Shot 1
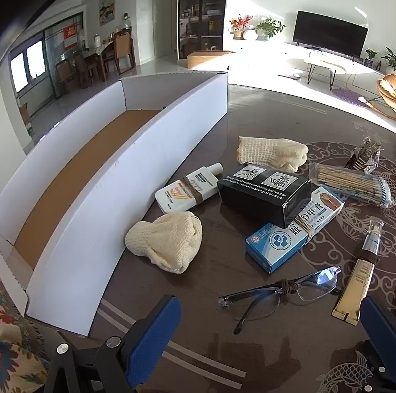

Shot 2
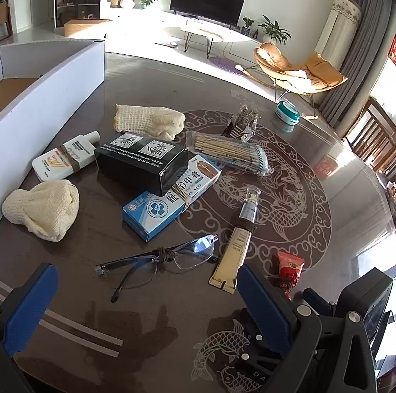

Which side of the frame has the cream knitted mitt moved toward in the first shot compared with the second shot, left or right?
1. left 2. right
2. right
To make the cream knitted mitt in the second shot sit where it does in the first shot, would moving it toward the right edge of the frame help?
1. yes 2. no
1. yes
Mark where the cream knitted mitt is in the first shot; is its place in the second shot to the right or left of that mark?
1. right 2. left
2. left
